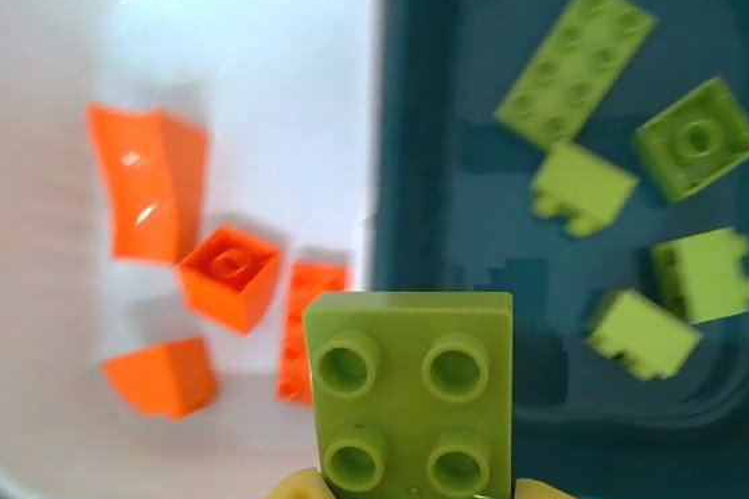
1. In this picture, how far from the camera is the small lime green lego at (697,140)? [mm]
I'd estimate 196 mm.
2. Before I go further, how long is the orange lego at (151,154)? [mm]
Looks like 64 mm.
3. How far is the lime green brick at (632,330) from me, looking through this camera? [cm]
Its depth is about 19.3 cm.
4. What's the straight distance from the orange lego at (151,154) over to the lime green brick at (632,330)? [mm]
I get 207 mm.
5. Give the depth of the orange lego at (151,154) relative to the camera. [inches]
It's 8.6 in away.
